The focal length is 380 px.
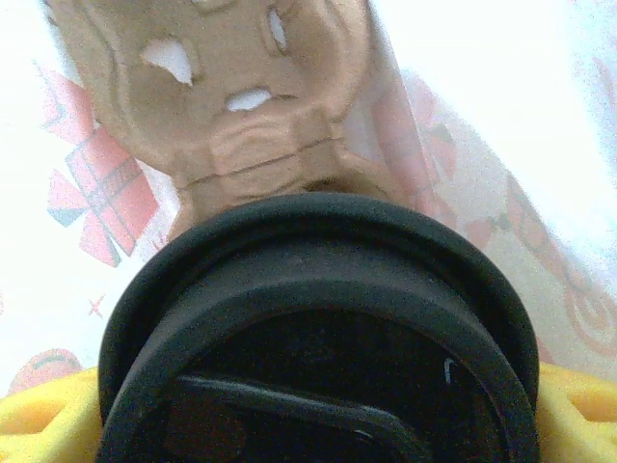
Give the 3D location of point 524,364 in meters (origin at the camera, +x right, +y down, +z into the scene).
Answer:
(0.039, 0.024, 0.067)

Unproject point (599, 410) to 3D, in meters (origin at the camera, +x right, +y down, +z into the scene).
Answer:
(0.050, 0.031, 0.065)

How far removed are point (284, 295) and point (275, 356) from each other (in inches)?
0.50

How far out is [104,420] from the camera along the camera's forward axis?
0.221 feet

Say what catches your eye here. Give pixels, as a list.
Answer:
- brown moulded cup carrier (231, 95)
- takeout coffee (319, 319)

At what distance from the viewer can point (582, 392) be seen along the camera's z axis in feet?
0.217

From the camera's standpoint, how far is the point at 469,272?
6.5 centimetres

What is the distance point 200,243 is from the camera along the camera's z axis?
6.3 cm

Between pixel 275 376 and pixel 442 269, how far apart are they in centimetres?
3.4

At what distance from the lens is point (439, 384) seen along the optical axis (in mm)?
62

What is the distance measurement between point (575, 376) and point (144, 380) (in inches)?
3.02

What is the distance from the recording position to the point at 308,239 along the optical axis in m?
0.064

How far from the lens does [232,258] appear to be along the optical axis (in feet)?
0.210

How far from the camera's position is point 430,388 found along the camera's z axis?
6.3 cm
